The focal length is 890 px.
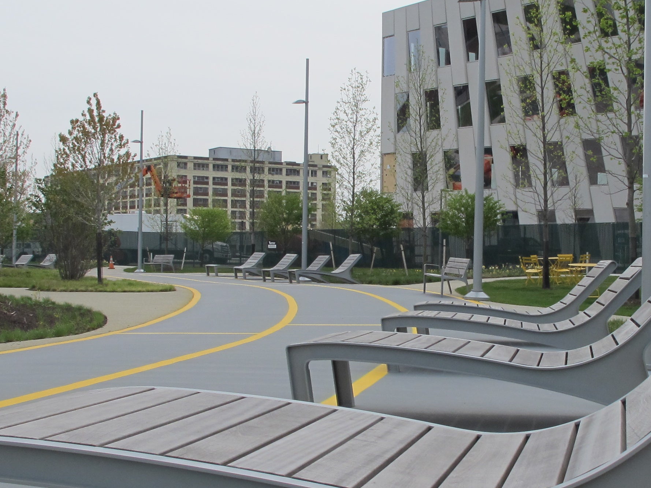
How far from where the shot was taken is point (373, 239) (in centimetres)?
3788

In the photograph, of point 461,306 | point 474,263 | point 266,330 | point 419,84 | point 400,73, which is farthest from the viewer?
point 400,73

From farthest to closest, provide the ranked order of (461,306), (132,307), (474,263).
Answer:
(474,263), (132,307), (461,306)

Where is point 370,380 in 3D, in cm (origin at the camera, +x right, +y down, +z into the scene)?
(36, 107, 692)

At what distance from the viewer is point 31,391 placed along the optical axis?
6396 millimetres

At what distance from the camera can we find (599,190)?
39794 millimetres

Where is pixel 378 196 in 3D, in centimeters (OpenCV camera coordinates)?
(224, -198, 3745)

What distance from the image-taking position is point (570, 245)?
37.8 meters

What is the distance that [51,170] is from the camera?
33405 millimetres

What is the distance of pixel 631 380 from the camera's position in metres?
4.17

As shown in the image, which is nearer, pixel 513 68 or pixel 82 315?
pixel 82 315

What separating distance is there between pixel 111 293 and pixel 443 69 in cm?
3052

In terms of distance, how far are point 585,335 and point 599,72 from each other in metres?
15.3

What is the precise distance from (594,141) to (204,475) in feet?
127

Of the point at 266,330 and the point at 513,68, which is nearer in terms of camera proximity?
the point at 266,330

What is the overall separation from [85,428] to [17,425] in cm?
18

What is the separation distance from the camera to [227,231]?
60.7 m

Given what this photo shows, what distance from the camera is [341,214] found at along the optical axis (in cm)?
4243

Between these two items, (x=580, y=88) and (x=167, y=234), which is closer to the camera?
(x=580, y=88)

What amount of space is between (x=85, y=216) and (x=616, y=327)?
2193cm

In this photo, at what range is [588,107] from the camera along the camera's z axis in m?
21.2

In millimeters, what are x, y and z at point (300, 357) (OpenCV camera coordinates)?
(-128, 601, 4719)

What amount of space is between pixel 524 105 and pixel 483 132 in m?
4.90
